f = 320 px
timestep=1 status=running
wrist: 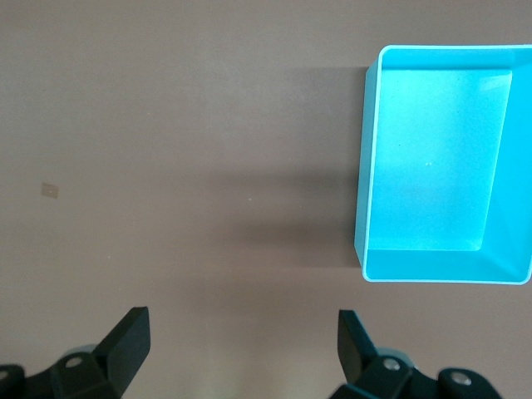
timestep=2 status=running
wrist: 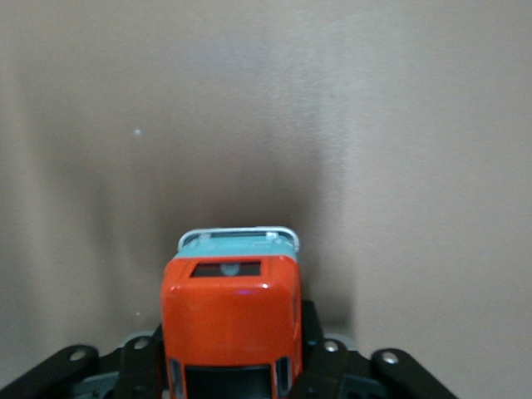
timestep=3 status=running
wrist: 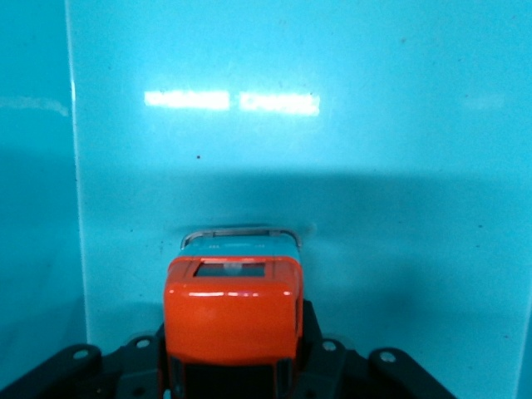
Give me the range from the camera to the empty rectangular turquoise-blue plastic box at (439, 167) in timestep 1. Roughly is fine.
53 cm.
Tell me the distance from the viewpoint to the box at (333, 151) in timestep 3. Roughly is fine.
15 cm.
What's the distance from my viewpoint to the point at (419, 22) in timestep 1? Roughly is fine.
48 cm.
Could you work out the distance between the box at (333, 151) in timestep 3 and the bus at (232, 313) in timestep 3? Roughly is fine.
8 cm.
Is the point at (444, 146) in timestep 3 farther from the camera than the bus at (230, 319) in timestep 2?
Yes.
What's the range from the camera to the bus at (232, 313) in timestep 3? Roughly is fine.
10 cm.
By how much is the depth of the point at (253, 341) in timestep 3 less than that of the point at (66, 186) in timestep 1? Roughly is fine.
45 cm.
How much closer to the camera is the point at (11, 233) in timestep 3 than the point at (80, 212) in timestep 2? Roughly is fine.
2 cm.
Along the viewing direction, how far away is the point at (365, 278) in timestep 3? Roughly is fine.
16 cm.
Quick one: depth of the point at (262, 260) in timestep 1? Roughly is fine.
58 cm.
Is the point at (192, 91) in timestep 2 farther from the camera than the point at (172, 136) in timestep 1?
No.
